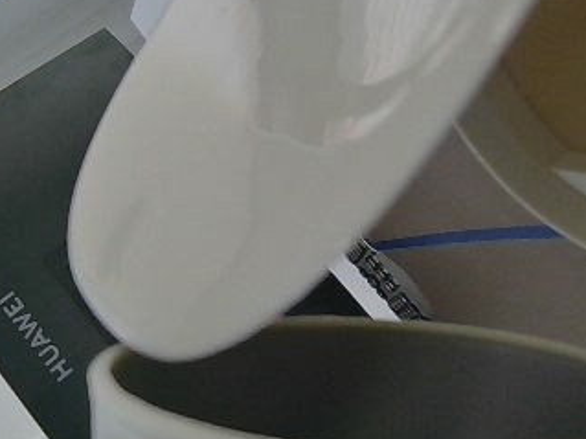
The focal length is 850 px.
[request] Say the depth of the spot at x=399, y=237. Round it.
[reply] It's 73cm away.
[request] The spot at x=399, y=237 from the spot at x=539, y=90, distance? Round it.
[reply] Roughly 51cm in a straight line.
[request] What's the z-distance of the spot at x=349, y=202 from the camera? Round it.
[reply] Around 9cm.
[request] Given the spot at x=26, y=186 and the spot at x=353, y=11, return the one closer to the camera.
[reply] The spot at x=353, y=11 is closest.
[request] Say how far the spot at x=26, y=186 is from the spot at x=349, y=202. Round it.
[reply] My estimate is 84cm.
